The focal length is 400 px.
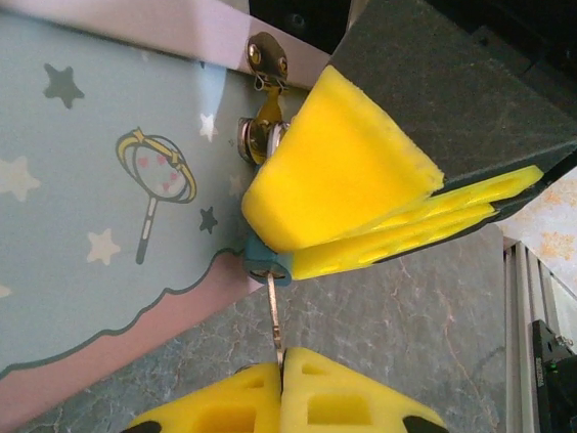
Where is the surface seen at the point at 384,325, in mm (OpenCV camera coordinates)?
(76, 87, 321)

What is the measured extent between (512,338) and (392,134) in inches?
17.97

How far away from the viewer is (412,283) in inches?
15.28

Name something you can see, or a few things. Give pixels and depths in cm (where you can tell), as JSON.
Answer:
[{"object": "tiny teal padlock", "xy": [260, 260], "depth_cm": 9.8}, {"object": "thin metal key", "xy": [274, 317]}, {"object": "latch", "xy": [267, 56]}, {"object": "light-blue cartoon tin", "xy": [78, 202]}]

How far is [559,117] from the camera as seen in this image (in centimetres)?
8.4

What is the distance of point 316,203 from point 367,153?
0.050ft

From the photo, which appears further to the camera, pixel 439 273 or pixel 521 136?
pixel 439 273

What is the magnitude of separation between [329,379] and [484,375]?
0.35 m

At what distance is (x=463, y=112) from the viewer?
8.4 cm

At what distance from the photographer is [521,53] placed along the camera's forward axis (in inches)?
3.52

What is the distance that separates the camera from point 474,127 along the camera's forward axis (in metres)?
0.08

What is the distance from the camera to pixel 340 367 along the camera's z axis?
8.3cm

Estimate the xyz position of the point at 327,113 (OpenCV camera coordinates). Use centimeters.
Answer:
(0.8, -2.2, 8.6)

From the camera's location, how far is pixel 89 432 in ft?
0.52

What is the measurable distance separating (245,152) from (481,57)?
0.200ft

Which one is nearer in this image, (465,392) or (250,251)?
(250,251)

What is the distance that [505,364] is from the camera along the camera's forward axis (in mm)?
403

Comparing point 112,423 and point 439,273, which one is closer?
point 112,423
